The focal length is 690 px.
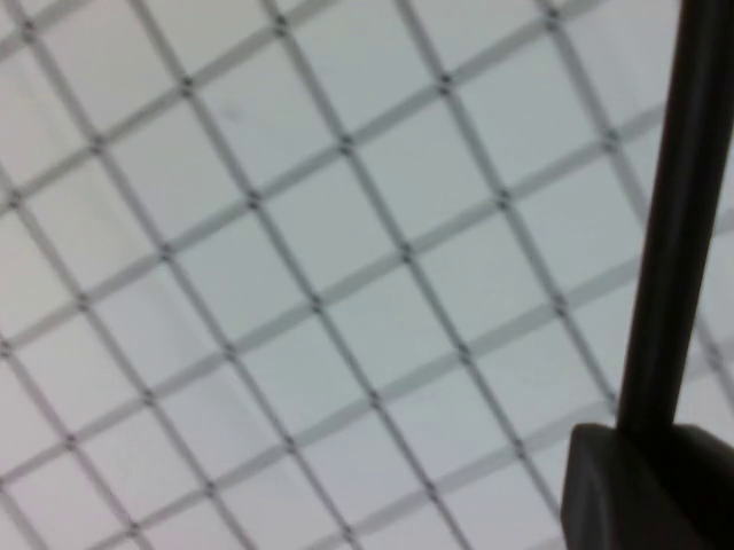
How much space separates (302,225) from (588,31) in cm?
12.0

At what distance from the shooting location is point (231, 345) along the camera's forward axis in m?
0.28

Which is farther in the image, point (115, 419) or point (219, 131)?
point (115, 419)

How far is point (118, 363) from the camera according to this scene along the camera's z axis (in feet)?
0.93

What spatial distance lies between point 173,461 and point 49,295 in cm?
8.4

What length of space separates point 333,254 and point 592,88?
0.357 feet

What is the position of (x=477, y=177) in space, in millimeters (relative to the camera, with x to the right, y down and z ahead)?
(41, -41, 253)

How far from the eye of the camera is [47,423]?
0.29 metres

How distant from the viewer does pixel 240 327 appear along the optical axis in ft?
0.90

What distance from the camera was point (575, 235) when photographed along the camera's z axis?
0.838 feet

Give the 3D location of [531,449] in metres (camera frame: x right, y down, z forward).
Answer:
(0.067, 0.064, 0.279)

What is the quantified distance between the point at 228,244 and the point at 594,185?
5.39 inches

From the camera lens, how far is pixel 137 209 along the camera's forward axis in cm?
26.7

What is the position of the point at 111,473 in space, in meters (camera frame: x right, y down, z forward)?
(-0.107, 0.078, 0.297)

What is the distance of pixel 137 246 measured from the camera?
27.0 centimetres

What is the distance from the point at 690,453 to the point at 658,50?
17.5 cm

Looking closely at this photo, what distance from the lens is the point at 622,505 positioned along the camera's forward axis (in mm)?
88

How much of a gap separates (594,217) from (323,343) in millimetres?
112

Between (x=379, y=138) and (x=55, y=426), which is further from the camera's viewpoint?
(x=55, y=426)

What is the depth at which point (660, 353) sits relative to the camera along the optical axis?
11.4cm
